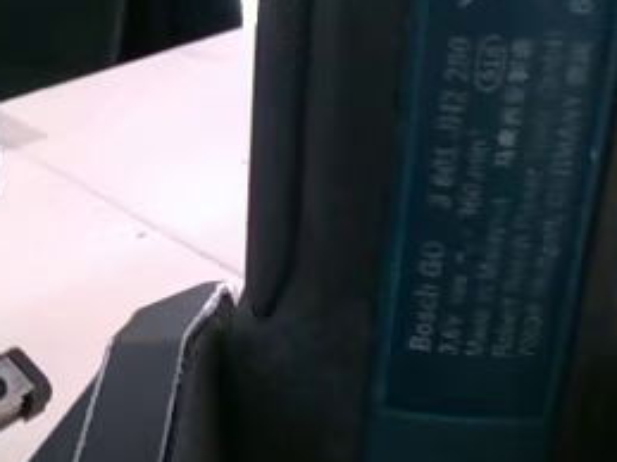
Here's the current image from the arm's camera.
### depth from camera for the point at (265, 122)
[A] 0.119 metres
[B] 0.073 metres
B

### Give me the range from the camera to the point at (327, 370).
[A] 0.101 metres
[B] 0.072 metres
B

### Work out how far the point at (496, 75) is from the camera's viewpoint.
[A] 0.063 metres
[B] 0.094 metres
A

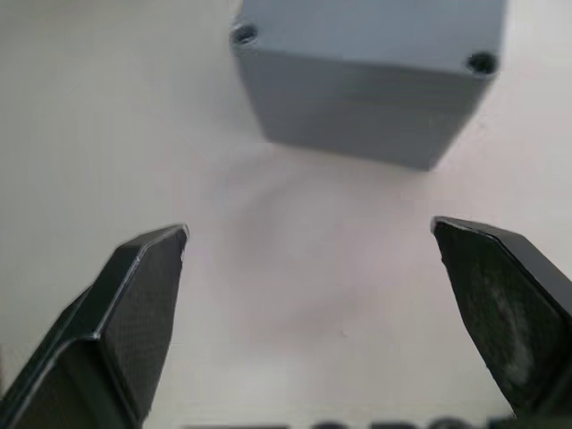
### depth from camera for the point at (496, 374)
[A] 0.045 metres
[B] 0.072 metres
[C] 0.017 metres
[D] 0.028 metres
B

### Give me the range from the camera to the point at (519, 372).
[A] 0.035 metres
[B] 0.066 metres
[C] 0.124 metres
B

### Work out how far the point at (123, 284) is from the camera's viewpoint.
[A] 0.129 metres
[B] 0.258 metres
[C] 0.032 metres
[D] 0.065 metres
D

